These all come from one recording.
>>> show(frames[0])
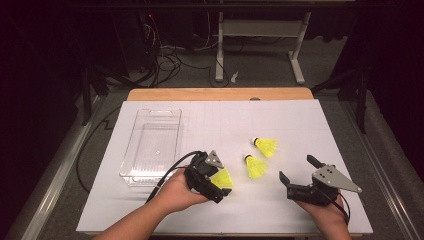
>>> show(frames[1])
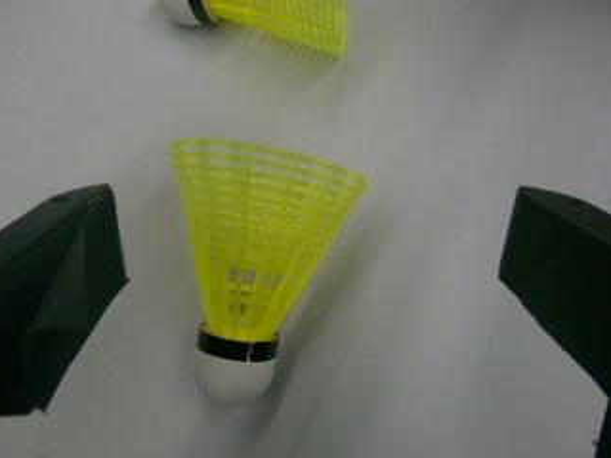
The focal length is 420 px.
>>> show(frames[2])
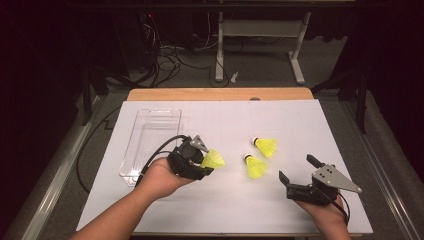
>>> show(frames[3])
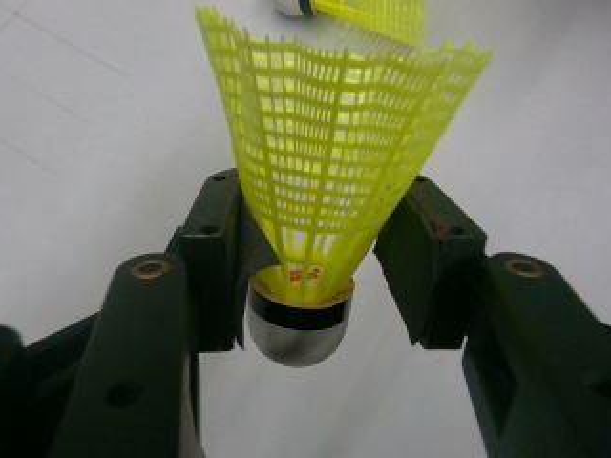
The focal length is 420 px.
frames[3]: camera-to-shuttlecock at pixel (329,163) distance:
7.4 cm
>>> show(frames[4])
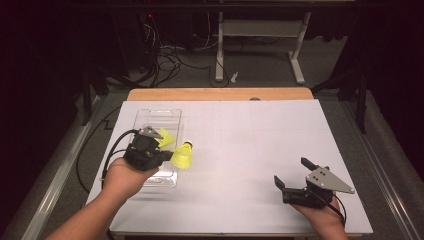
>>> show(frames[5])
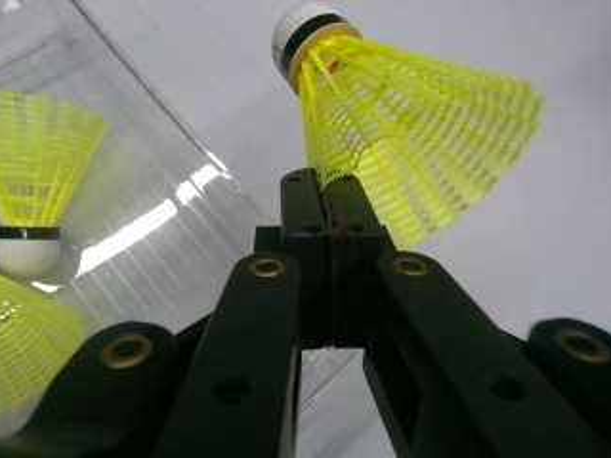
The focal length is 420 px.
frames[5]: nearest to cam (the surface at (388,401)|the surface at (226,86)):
the surface at (388,401)
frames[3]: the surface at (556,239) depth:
21.0 cm
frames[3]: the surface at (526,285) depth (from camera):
7.2 cm
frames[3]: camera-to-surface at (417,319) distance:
9.0 cm
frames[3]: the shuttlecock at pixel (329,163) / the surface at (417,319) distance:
4.0 cm
